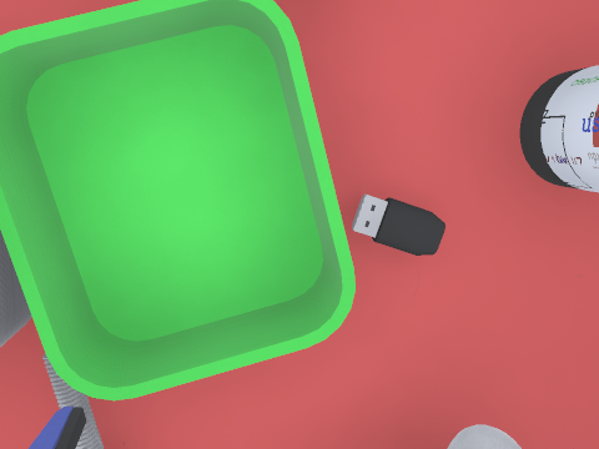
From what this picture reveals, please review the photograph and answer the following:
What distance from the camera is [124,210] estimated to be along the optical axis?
196 mm

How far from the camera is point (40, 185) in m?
0.183

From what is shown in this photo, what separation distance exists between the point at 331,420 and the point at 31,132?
0.506ft

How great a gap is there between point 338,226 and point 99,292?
0.093 m

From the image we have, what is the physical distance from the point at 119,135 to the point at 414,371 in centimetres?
14.4

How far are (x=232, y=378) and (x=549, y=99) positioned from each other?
15.5 centimetres

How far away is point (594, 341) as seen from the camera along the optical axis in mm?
229

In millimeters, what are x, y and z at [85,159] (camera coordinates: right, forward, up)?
(-74, 192, 23)

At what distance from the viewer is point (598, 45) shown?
0.209m

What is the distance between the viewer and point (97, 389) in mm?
166

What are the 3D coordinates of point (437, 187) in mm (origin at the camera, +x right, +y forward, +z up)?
(52, 211, 14)

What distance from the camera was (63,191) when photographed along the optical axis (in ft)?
0.632

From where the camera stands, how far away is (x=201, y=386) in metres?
0.213

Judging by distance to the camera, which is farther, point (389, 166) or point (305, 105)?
point (389, 166)

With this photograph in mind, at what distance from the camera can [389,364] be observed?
0.723ft

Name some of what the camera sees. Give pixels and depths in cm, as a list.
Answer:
- tray [160,190]: 19.6 cm
- plug [399,225]: 20.2 cm
- bolt [75,399]: 19.2 cm

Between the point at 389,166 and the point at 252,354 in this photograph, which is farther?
the point at 389,166
